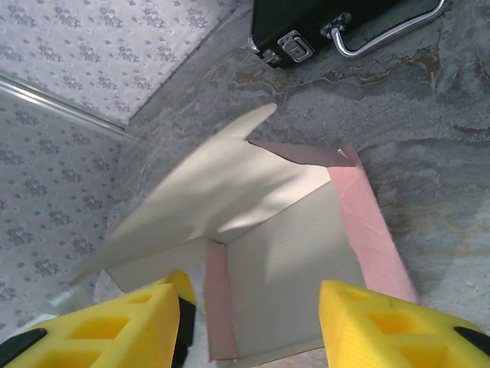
Q: Suppose the picture is spun 180°: on which side of the metal handle does the metal latch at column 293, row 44 land, left or right?
A: Right
Q: Which way, left or right in the camera view, would the metal latch need to slide to close the horizontal gap with the metal handle?
A: Right
